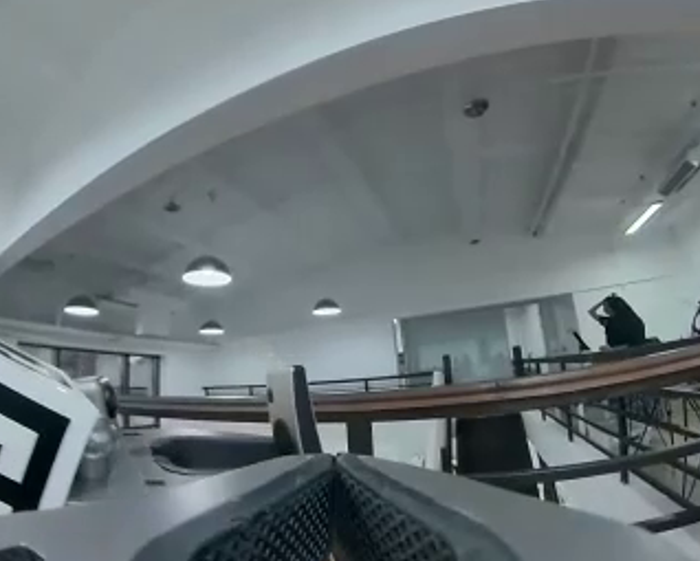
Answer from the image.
Point (x=483, y=1) has a depth from the camera of 1.11 m.
The distance of point (x=456, y=75) from point (x=97, y=236) is about 5.83 m.
From the viewpoint of this photo, point (x=97, y=236) is 4.80 m away.
Of point (x=456, y=75) and point (x=258, y=7), the lower depth value goes to point (x=258, y=7).
Depth comparison of point (x=430, y=80) and point (x=518, y=430): the farther is point (x=518, y=430).
